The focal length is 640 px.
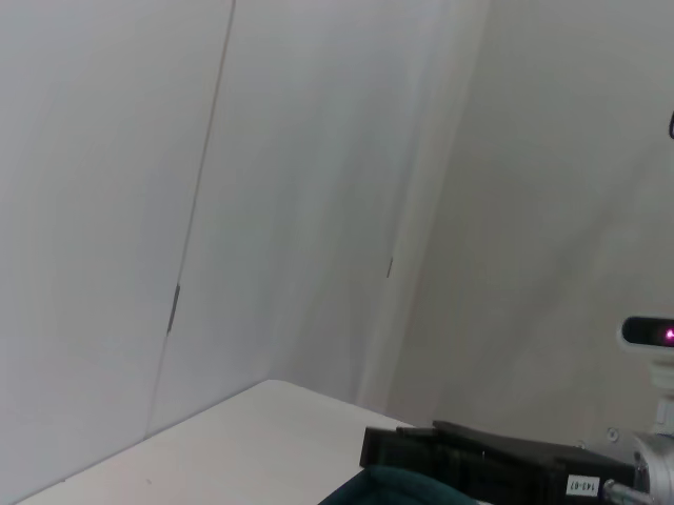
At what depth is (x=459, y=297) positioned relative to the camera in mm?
1590

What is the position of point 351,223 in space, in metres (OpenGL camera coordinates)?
(0.032, 0.048, -0.955)

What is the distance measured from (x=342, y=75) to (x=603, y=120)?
37.13 inches

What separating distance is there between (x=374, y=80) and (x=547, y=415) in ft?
3.32

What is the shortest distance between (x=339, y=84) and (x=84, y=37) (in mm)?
423

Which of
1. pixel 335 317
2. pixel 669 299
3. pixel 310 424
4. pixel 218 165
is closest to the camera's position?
pixel 218 165

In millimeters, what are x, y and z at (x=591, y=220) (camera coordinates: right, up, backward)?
(604, 82, -1496)

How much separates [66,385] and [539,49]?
4.555ft

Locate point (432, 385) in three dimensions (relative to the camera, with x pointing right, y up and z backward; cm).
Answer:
(25.7, -32.8, -161.6)

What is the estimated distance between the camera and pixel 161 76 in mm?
458

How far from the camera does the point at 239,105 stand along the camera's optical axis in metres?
0.57

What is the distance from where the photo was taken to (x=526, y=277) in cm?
154.2

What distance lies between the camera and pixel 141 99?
0.44m

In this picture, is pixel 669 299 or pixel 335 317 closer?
pixel 335 317

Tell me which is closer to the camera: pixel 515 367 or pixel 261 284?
pixel 261 284

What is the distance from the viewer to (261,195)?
25.72 inches

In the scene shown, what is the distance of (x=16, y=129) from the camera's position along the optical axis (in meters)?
0.35

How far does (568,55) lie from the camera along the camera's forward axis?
4.926 ft

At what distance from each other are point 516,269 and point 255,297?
99.5 cm

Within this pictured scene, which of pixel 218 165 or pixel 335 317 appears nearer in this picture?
pixel 218 165

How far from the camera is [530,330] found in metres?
1.54

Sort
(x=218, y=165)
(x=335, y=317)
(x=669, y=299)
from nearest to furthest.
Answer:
(x=218, y=165) < (x=335, y=317) < (x=669, y=299)

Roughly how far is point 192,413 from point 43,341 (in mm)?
249
